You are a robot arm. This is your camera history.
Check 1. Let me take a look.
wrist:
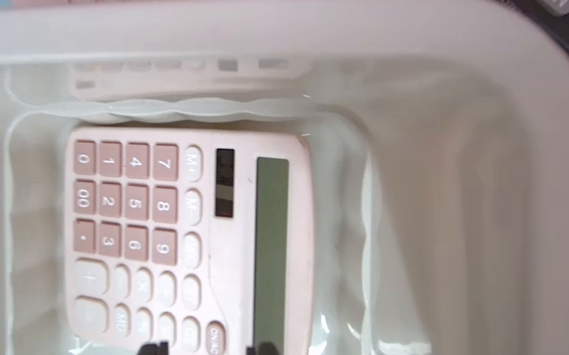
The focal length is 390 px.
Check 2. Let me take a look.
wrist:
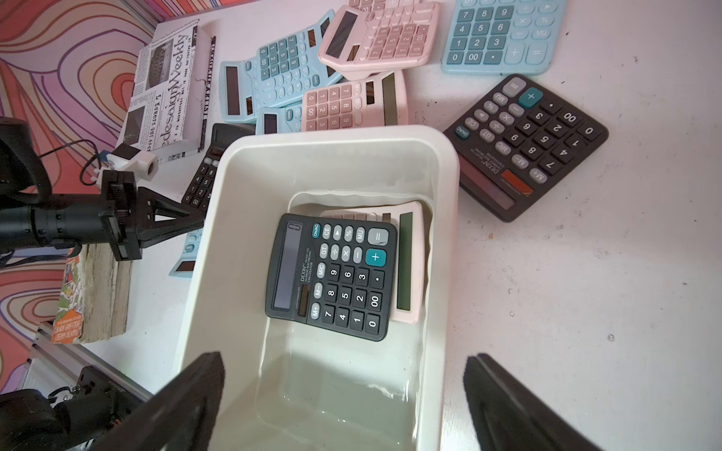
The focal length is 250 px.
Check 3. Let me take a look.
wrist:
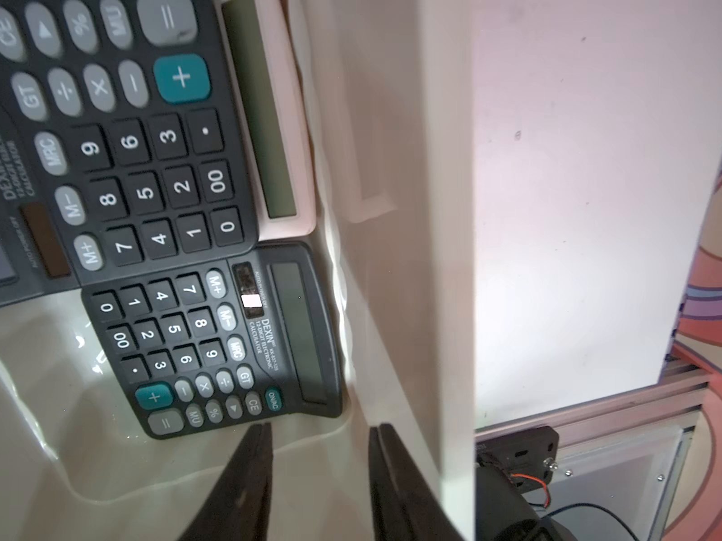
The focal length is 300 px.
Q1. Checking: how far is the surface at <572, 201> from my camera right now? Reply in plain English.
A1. It's 27.1 centimeters away.

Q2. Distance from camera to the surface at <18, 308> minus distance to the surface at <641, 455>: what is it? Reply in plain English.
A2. Around -25.7 centimeters, I think.

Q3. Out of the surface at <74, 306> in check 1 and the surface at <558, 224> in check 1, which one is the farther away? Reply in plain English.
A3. It's the surface at <74, 306> in check 1.

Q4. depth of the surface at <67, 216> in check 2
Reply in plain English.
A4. Around 28.4 centimeters.

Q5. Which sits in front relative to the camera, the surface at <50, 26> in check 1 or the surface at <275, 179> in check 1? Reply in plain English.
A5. Pretty sure it's the surface at <50, 26> in check 1.

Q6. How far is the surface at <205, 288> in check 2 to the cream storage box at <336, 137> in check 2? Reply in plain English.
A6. Best guess: 17.5 centimeters.

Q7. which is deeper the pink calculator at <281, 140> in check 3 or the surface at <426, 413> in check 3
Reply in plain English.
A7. Farther: the pink calculator at <281, 140> in check 3

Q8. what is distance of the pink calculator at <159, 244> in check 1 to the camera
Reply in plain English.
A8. I'd say 19.9 centimeters.

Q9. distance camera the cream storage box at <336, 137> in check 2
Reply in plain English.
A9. Maybe 20.7 centimeters.

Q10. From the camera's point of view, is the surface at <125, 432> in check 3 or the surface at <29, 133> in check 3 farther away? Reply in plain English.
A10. That would be the surface at <125, 432> in check 3.

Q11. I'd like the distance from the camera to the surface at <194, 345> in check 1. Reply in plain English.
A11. It's roughly 20.3 centimeters from the lens.

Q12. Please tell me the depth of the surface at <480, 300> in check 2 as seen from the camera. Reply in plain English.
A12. About 27.3 centimeters from the camera.

